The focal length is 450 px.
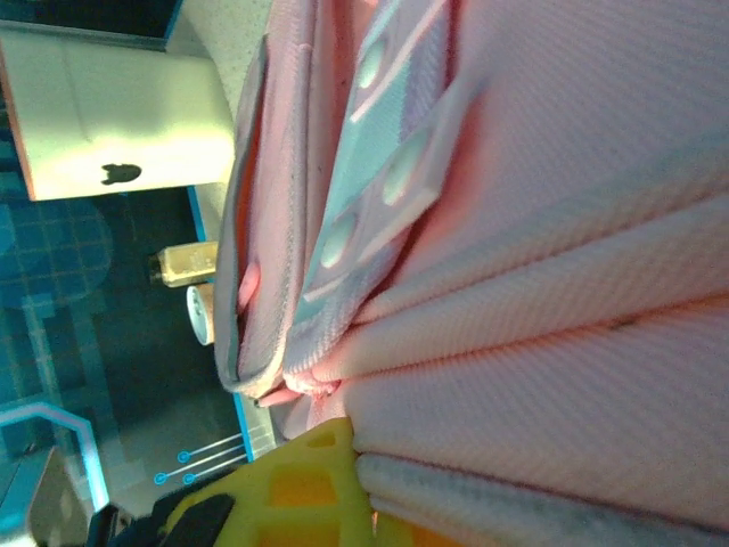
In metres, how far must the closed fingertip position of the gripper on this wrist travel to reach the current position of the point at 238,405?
0.68

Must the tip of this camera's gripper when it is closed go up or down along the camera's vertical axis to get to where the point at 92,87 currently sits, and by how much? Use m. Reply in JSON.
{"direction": "up", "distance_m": 0.221}

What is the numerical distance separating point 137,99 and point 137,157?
59 mm

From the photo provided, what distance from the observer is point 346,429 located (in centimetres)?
8.4

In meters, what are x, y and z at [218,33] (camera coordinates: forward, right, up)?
(0.496, -0.166, 0.274)

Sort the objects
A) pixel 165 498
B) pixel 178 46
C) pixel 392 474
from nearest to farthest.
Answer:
pixel 392 474, pixel 165 498, pixel 178 46

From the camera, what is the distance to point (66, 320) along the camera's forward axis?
63.1 centimetres

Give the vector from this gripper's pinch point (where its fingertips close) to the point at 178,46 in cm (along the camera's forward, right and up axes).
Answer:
(52.2, -26.3, 35.7)

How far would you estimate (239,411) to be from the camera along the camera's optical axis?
2.374ft

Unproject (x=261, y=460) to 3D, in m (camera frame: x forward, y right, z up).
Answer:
(0.072, -0.017, -0.030)

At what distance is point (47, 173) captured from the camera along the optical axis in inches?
17.08

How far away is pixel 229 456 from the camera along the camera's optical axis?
0.75m

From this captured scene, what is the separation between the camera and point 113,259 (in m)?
0.67

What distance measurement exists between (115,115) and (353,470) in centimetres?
48.4

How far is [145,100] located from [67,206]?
11.29 inches

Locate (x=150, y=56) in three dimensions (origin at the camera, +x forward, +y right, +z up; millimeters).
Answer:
(482, -235, 242)

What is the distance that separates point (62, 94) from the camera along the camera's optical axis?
0.41m

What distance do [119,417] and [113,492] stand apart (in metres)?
0.11

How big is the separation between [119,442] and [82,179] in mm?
405

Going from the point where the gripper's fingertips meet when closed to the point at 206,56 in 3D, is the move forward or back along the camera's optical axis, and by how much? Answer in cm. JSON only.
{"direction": "forward", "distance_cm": 44.1}

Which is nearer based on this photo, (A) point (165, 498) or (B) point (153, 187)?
(A) point (165, 498)

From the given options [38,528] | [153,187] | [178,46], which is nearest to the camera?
[38,528]

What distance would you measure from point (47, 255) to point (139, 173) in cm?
25.1

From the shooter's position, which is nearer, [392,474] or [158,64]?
[392,474]

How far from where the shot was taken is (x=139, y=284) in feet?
2.26

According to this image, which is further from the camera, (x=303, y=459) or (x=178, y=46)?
(x=178, y=46)

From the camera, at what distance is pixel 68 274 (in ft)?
2.09
